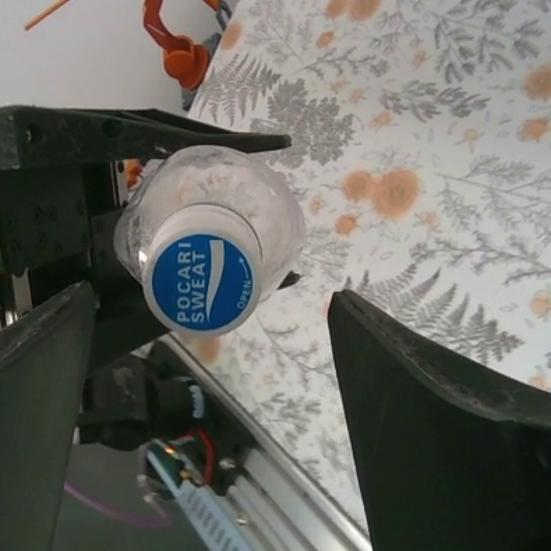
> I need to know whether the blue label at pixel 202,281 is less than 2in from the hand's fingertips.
Yes.
